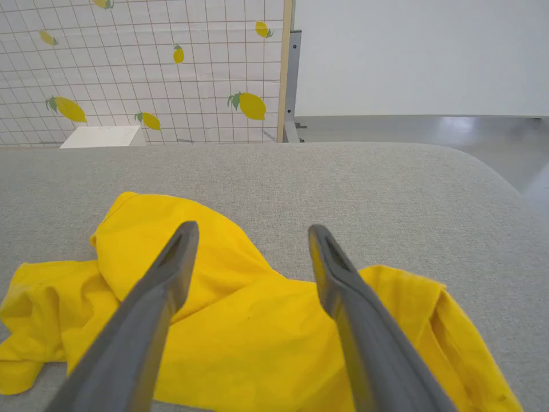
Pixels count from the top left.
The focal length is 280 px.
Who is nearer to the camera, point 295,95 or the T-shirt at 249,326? The T-shirt at 249,326
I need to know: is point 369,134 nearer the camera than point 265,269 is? No
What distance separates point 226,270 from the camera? About 23.5 cm
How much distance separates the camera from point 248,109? About 87.1 cm
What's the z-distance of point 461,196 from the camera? About 36.8 cm
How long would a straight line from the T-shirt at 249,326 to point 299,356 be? About 4.0 cm
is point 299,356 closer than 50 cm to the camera Yes
